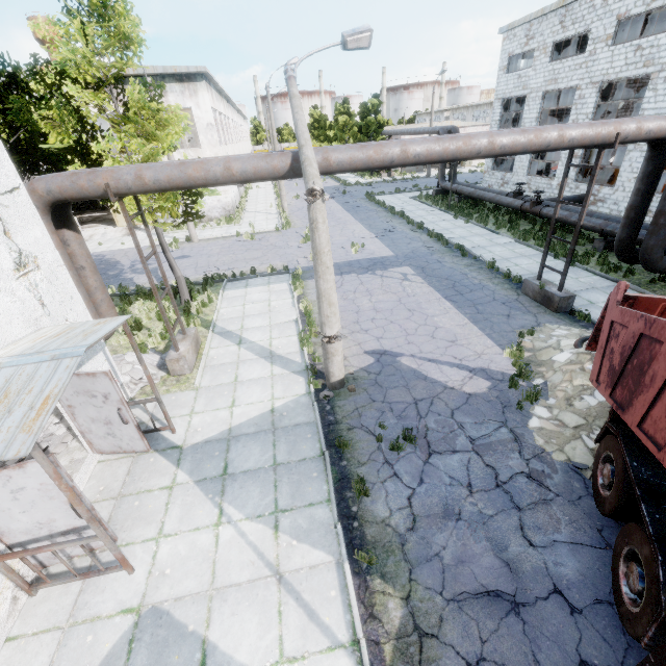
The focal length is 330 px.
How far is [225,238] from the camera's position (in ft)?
74.8

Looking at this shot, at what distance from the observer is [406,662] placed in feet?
13.6

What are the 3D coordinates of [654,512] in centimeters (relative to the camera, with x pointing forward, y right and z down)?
(402, 387, 216)

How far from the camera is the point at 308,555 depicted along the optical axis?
5.28m

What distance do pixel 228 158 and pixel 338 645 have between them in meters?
8.85

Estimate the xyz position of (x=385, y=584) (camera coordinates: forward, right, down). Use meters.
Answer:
(4.84, 0.76, 3.66)

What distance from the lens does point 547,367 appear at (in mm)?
8438

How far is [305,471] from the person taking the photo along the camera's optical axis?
6586 mm

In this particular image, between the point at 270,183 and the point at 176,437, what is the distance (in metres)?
47.2

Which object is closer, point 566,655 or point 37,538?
point 566,655

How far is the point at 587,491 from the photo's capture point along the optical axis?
19.1 ft

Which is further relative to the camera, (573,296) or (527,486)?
(573,296)

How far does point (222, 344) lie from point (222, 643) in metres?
7.81

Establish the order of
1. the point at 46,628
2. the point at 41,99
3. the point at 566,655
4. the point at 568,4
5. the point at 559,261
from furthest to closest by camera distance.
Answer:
the point at 568,4 → the point at 559,261 → the point at 41,99 → the point at 46,628 → the point at 566,655

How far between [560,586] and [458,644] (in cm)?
169

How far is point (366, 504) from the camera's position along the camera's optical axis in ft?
19.4

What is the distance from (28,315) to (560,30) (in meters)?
30.2

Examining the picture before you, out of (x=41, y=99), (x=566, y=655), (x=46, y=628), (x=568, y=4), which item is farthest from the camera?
(x=568, y=4)

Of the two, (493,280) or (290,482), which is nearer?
(290,482)

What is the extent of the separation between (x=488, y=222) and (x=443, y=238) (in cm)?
510

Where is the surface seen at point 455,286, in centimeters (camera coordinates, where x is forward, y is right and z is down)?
(1340, 492, -186)

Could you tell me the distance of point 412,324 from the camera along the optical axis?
36.6 feet

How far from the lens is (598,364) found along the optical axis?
590cm
